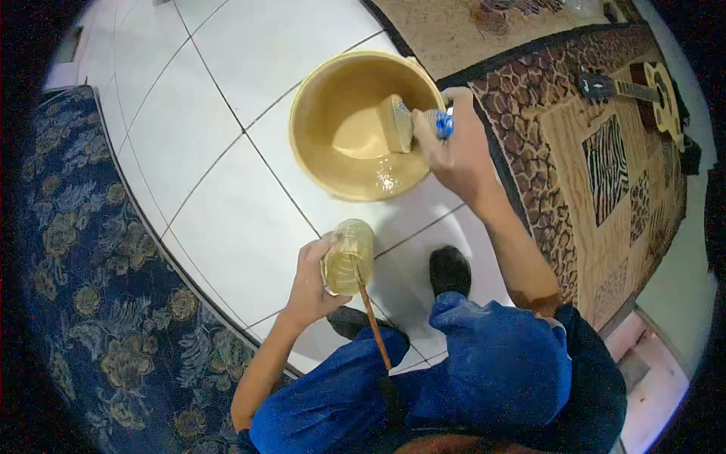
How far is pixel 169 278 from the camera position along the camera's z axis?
0.480 meters

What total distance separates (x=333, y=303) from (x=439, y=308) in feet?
0.771

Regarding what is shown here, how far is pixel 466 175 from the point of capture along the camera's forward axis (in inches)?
9.03

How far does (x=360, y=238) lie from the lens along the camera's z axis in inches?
15.45

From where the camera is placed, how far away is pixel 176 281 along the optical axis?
1.646 feet

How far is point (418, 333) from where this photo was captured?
606 mm

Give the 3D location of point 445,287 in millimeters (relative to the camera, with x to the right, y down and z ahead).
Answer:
(163, 146, 496)

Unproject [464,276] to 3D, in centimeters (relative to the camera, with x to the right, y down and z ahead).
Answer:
(20.9, 12.3, 49.2)

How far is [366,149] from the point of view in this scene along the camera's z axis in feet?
1.428

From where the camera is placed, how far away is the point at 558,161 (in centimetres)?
44.9

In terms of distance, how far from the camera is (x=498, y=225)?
0.245m

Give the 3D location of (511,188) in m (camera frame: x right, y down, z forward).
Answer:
(0.320, -0.079, 0.465)

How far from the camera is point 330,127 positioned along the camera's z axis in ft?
1.320
